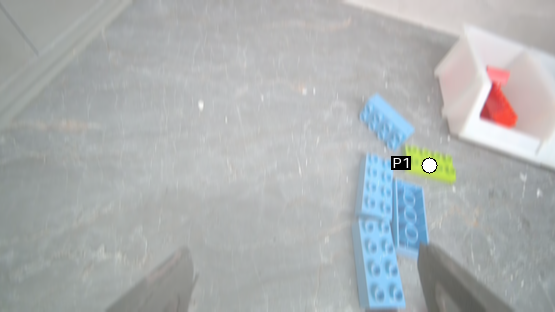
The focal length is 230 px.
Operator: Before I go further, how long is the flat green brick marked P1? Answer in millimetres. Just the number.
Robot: 67
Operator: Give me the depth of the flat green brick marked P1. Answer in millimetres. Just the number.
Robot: 280
